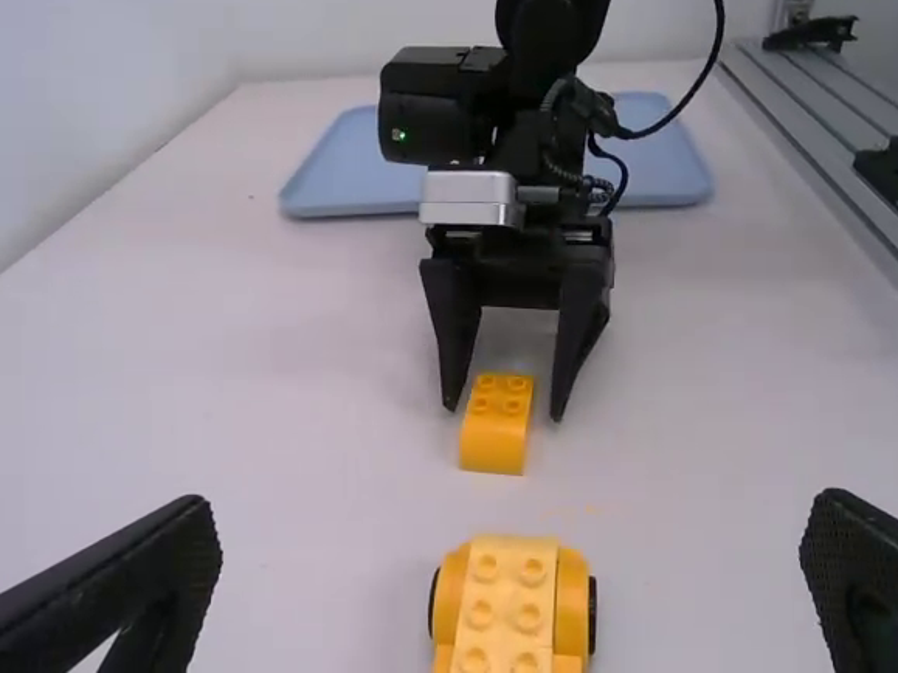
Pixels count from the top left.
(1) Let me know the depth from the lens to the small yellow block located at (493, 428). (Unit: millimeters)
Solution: Roughly 295 mm.
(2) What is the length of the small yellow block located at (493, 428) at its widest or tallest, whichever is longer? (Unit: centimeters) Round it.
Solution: Roughly 5 cm.
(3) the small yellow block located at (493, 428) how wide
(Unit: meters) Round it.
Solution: Roughly 0.03 m.
